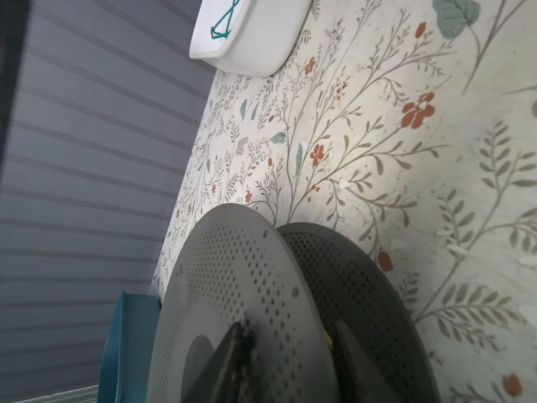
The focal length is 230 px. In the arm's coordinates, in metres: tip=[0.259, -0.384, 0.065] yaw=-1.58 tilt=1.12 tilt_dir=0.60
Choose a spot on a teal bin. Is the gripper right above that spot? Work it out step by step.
Teal bin: pixel (132, 329)
Spot straight below the gripper: (286, 337)
Offset right in the picture ≈ -0.387 m
Offset up in the picture ≈ -0.028 m (measured parallel to the ground, though from here the point appears above the landing spot)
Picture right, in the arm's axes = (cos(yaw), sin(yaw)) = (cos(-1.58), sin(-1.58)) = (-0.009, -1.000)
Picture up, in the arm's axes = (-sin(yaw), cos(yaw)) = (1.000, -0.009)
Move = offset right × picture right + offset up × picture up = -0.387 × (-0.009, -1.000) + (-0.028) × (1.000, -0.009) = (-0.025, 0.387) m
Target = tip + move = (0.259, -0.384) + (-0.025, 0.387) = (0.234, 0.003) m
Length of the move = √((-0.025)² + 0.387²) = 0.388 m
Lined up (within 0.02 m)? 0.388 ≥ 0.02, so no
